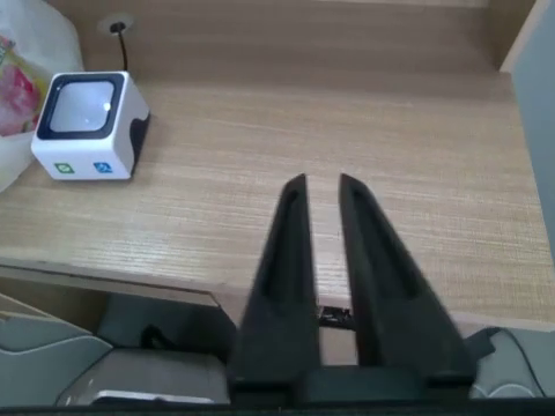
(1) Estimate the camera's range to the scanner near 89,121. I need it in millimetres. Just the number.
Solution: 409
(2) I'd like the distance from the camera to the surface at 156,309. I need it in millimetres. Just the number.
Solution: 1035
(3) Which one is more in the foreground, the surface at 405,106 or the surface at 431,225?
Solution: surface at 431,225
